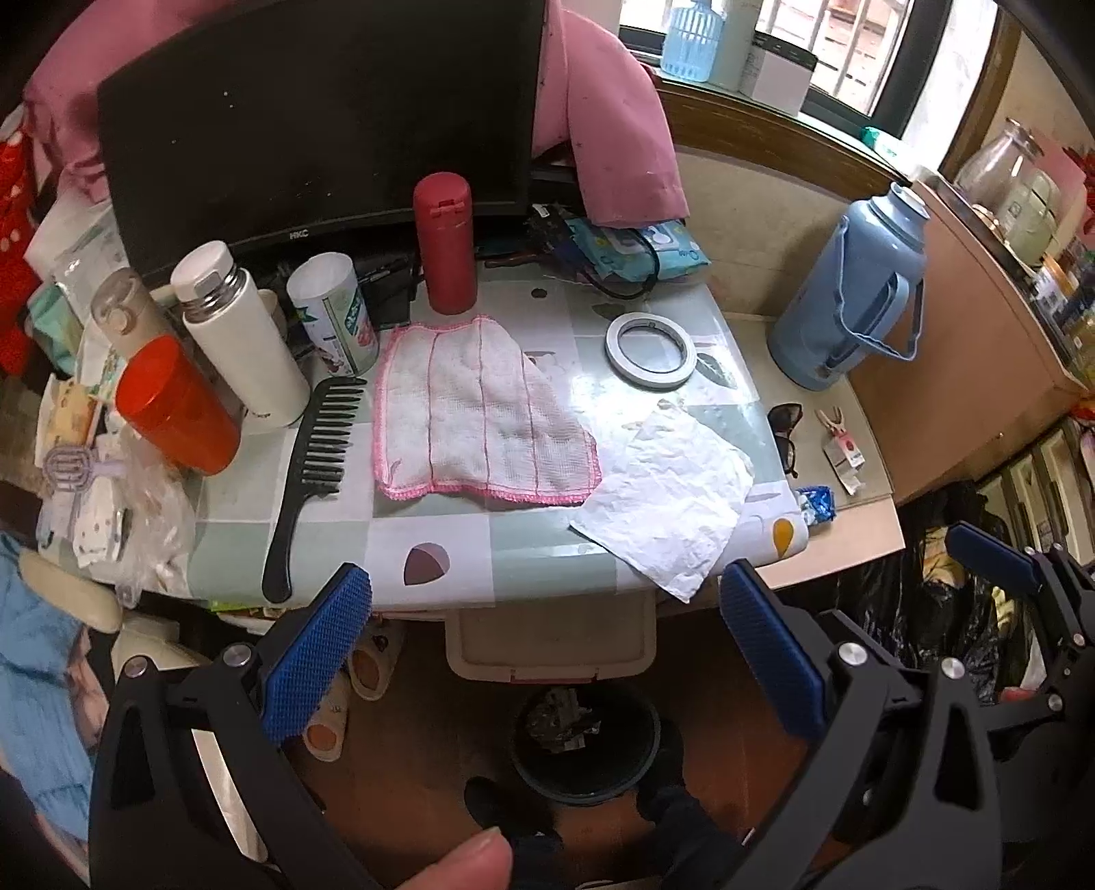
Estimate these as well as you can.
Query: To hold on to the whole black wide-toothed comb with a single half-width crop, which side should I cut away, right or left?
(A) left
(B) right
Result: B
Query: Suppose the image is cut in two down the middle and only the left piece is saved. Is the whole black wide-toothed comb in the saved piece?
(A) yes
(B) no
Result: A
